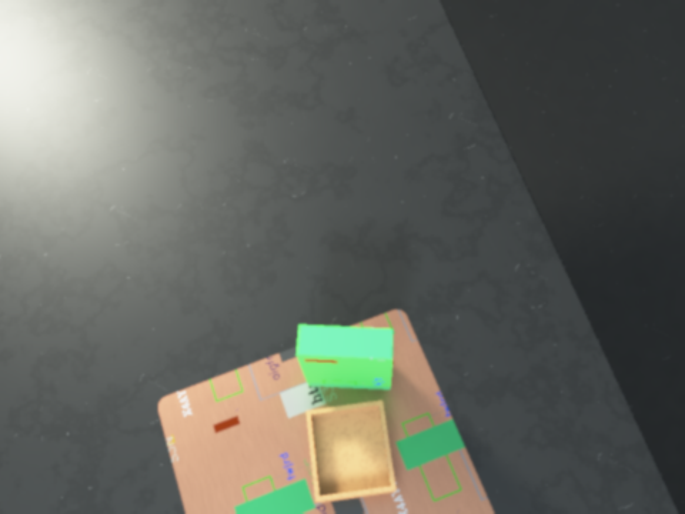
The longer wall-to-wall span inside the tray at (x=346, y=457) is 0.07 meters.
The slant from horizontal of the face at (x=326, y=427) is 0 deg.
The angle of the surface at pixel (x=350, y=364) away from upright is 0 deg.
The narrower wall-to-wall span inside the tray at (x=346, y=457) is 0.06 meters.
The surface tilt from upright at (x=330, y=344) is 90 deg.
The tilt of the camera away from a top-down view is 24 deg.
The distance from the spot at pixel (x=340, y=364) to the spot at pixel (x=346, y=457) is 0.10 meters.
